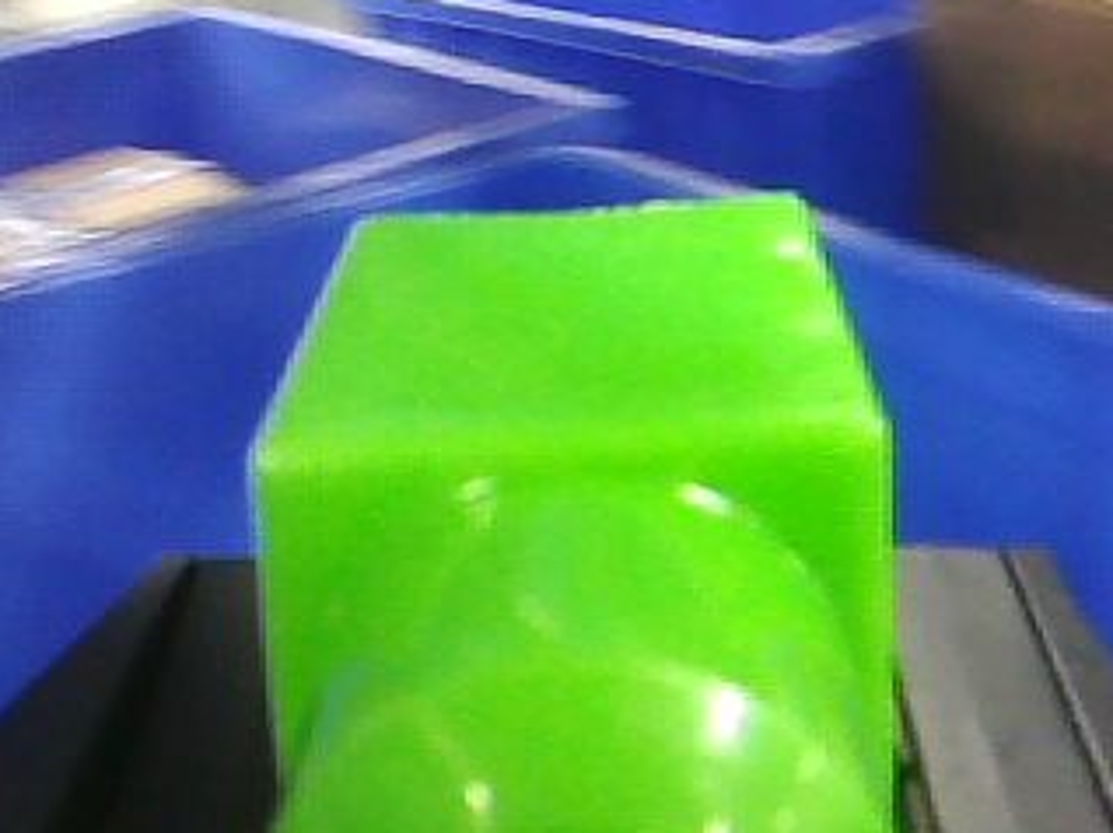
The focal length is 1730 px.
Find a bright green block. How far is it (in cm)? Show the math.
Location: (575, 453)
Edges: (271, 644), (890, 644)
Apparent span = 890 − 271 = 619 px
Real span ≈ 3.0 cm
Distance from the camera = focal length × real span / apparent span = 1730 × 3.0 / 619 = 8.4 cm
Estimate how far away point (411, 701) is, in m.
0.075
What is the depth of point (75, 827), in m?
0.083
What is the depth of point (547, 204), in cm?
66.7
